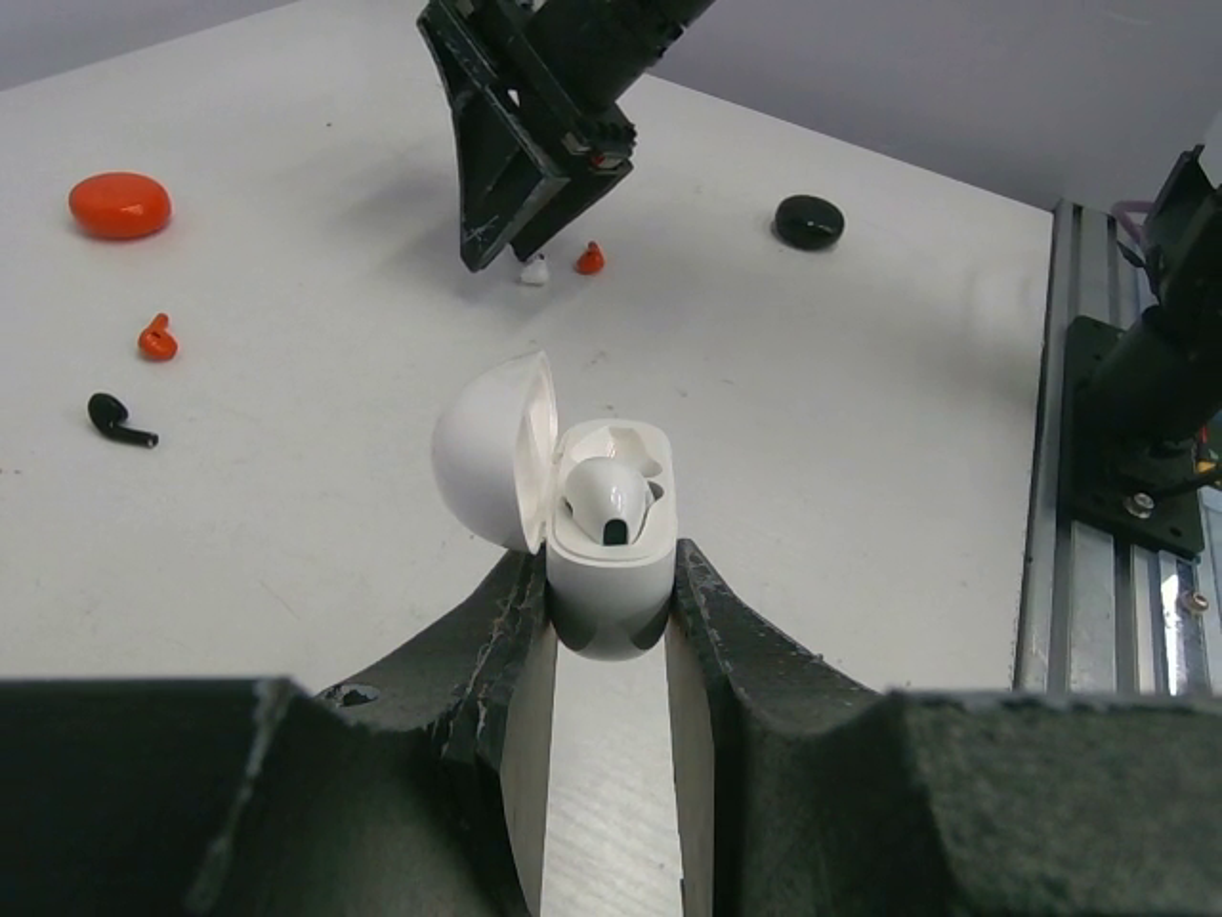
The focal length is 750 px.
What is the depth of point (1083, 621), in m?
0.34
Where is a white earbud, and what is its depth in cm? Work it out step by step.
Position in the image: (608, 495)
Edge pixels: (581, 528), (636, 472)
Apparent span = √((636 − 581)² + (528 − 472)²) = 78 px
True span ≈ 1.3 cm
Distance from the camera = focal length × true span / apparent span = 750 × 1.3 / 78 = 12.5 cm
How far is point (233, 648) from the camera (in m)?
0.27
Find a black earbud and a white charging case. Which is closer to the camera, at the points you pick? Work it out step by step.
Black earbud: at (107, 411), depth ≈ 32.1 cm
White charging case: at (503, 459), depth ≈ 11.2 cm
Comparison: 11.2 < 32.1
Answer: white charging case
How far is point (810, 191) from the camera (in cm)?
58.4
